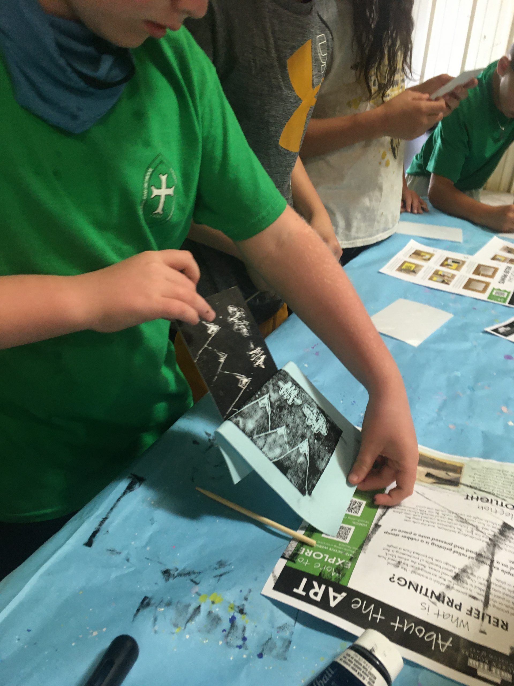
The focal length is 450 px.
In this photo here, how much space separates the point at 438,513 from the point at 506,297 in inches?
24.7

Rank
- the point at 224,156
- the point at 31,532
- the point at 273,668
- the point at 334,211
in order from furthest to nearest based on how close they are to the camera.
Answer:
the point at 334,211 → the point at 31,532 → the point at 224,156 → the point at 273,668

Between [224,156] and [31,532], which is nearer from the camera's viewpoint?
[224,156]

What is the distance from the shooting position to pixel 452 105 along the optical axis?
3.50 ft

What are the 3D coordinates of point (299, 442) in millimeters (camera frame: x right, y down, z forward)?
(47, 111, 504)

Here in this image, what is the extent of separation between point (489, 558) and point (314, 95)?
72cm

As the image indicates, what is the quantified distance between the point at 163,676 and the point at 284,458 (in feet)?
0.71

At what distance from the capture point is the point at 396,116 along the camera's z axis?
3.13 ft

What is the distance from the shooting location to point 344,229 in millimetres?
1126

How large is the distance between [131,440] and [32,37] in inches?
18.7

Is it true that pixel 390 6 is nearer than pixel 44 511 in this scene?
No

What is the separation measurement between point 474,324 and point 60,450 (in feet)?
2.46

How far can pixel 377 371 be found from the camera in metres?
0.56

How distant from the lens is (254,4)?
0.62 meters

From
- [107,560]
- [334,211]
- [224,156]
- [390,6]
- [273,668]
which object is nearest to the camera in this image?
[273,668]

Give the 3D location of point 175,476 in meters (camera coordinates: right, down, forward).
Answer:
(-0.10, 0.16, 0.53)

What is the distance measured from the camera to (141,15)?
0.37 m

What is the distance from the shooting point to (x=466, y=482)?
53 centimetres

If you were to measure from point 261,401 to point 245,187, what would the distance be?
25 centimetres

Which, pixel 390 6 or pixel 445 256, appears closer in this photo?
pixel 390 6

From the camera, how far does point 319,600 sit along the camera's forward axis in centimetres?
41

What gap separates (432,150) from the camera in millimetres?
1604

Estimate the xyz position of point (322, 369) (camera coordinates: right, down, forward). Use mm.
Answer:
(105, 42, 726)
